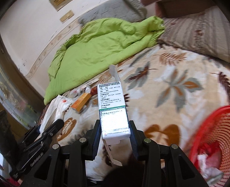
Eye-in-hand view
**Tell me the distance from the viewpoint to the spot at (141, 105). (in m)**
Estimated at 0.253 m.

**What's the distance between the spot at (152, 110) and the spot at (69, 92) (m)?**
That's roughly 0.656 m.

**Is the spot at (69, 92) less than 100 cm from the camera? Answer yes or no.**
yes

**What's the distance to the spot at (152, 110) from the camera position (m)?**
About 0.222 m from the camera.

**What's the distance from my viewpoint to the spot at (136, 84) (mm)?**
Somewhere near 338 mm.

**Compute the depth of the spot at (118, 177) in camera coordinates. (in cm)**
It's 14.6 cm away.

